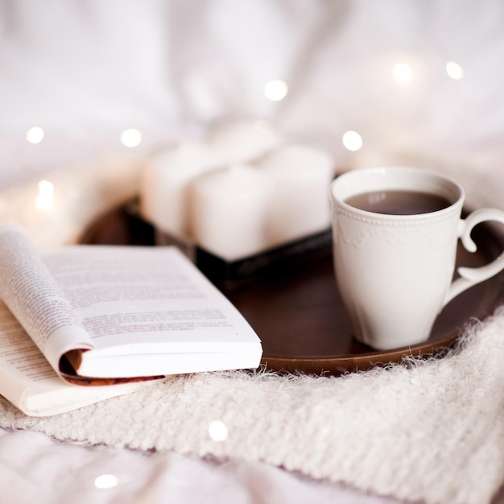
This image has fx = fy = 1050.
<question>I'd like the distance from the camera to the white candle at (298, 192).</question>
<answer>Depth: 31.7 in.</answer>
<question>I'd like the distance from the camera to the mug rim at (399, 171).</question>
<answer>Depth: 28.0 in.</answer>
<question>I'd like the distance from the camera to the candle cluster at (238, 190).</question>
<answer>Depth: 30.2 in.</answer>
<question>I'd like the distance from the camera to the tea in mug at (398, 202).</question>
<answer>Depth: 27.3 in.</answer>
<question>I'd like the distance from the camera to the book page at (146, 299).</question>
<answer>Depth: 26.8 in.</answer>
